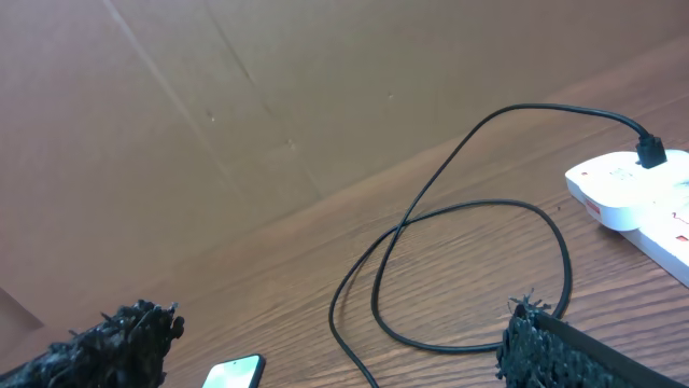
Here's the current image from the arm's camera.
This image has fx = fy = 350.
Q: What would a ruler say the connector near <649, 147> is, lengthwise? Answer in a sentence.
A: At its longest, the connector near <649, 147> measures roughly 23 millimeters.
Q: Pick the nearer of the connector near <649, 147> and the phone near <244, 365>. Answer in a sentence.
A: The connector near <649, 147> and the phone near <244, 365> differ in depth, and the closer of them is the connector.
